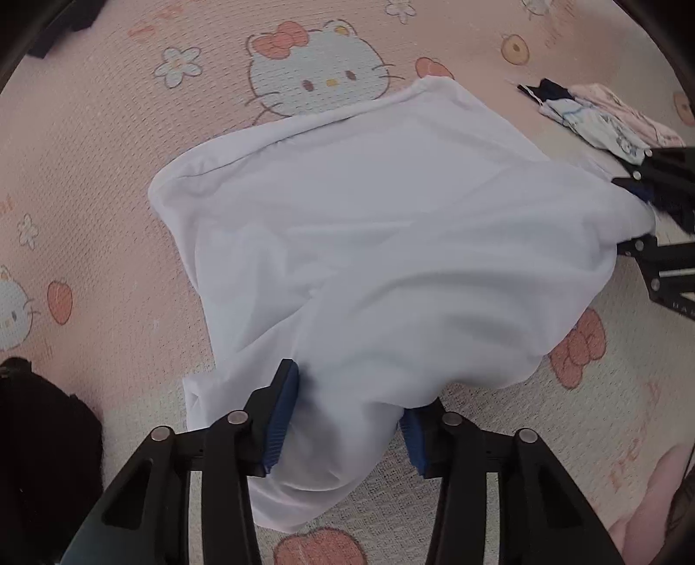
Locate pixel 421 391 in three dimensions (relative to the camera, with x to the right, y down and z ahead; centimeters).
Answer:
(2.6, 3.4, 8.6)

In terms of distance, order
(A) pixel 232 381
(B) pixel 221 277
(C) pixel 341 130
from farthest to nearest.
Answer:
(C) pixel 341 130
(B) pixel 221 277
(A) pixel 232 381

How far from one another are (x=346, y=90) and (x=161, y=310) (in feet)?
1.025

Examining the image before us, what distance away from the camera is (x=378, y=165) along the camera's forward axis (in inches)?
7.58

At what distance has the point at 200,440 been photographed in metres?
0.067

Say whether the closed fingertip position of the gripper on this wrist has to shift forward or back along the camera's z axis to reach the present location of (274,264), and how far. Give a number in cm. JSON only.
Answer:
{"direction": "forward", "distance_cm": 3.3}

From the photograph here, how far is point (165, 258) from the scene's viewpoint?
21.2 cm

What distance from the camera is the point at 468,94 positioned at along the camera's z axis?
224 mm

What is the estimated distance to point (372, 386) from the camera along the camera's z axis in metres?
0.093

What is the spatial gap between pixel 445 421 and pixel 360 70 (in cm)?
37.8

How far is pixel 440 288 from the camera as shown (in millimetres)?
92

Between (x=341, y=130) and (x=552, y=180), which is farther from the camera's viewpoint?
(x=341, y=130)

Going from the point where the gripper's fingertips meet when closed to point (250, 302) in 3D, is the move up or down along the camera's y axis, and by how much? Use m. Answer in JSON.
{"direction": "up", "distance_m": 0.029}

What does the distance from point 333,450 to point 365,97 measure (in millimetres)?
351

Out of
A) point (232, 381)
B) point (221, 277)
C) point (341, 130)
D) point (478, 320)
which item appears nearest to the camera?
point (478, 320)

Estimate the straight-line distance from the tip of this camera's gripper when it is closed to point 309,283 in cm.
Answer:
5.0

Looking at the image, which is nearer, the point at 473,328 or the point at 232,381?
the point at 473,328

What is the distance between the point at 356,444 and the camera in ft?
0.302

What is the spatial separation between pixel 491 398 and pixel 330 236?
13.5cm

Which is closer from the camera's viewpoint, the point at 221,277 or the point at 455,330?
the point at 455,330

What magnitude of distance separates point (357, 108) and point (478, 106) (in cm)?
13.7

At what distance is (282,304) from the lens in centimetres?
15.0

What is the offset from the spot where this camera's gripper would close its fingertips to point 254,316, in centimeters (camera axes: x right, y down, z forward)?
(-5.2, -2.1, 1.9)

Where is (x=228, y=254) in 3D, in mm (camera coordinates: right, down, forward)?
(-81, -27, 173)

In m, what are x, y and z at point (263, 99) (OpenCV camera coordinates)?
(-0.090, -0.212, 0.228)

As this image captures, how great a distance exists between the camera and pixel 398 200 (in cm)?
17.2

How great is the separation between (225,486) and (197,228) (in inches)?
7.64
